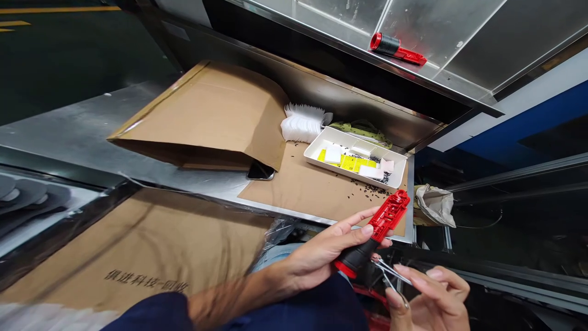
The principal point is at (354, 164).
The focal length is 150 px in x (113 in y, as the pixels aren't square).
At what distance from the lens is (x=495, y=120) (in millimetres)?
565

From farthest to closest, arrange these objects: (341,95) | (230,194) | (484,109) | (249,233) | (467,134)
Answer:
(467,134), (341,95), (249,233), (230,194), (484,109)

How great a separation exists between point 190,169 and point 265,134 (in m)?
0.26

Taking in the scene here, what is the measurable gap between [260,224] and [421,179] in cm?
147.4

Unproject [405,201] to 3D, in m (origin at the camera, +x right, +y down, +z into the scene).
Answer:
(0.076, 0.073, 0.222)

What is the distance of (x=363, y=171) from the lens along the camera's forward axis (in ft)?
1.92

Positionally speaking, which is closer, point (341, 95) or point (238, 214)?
point (238, 214)

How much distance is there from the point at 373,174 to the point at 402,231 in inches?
11.18

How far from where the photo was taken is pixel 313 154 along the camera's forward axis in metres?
0.59

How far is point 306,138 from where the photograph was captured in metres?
0.57

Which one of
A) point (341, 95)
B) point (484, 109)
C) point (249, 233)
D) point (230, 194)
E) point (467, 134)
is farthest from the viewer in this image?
point (467, 134)

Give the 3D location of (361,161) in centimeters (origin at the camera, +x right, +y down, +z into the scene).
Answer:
(3.4, -1.5, 63.4)

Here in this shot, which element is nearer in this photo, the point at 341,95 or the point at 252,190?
the point at 252,190

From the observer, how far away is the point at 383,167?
2.044ft

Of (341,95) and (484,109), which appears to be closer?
(484,109)

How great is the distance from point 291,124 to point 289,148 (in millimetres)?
120

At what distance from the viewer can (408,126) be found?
699mm

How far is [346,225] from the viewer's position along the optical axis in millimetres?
208

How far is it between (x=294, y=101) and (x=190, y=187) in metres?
0.55

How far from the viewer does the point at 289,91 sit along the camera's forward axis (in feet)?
2.09

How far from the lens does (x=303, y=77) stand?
1.915 feet

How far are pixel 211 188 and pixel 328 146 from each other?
0.41m

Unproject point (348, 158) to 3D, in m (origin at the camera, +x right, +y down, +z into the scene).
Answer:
(-0.023, -0.030, 0.623)
